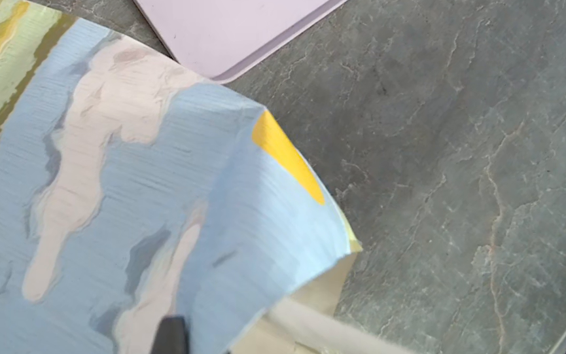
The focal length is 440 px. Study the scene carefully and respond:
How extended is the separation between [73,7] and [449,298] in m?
0.39

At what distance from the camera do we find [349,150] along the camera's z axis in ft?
1.36

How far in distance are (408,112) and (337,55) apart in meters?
0.08

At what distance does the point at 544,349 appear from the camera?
46.6 cm

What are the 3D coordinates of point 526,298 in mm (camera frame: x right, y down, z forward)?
(200, 91, 467)

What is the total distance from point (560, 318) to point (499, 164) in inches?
5.10

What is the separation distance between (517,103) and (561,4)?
158mm

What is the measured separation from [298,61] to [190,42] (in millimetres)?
102

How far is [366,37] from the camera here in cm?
44.4

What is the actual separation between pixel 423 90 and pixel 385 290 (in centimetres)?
18.0

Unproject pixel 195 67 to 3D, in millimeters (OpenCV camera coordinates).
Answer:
(-73, -86, 357)

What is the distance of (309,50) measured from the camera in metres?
0.41

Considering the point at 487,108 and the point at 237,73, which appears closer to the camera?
the point at 237,73

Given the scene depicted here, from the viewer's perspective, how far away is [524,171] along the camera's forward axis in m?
0.50

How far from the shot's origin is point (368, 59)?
44.0cm

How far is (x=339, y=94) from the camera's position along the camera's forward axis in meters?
0.42

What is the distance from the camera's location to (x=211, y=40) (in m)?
0.37

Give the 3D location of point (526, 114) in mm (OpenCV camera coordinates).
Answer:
(237, -67, 514)

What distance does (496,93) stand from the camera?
1.650 ft
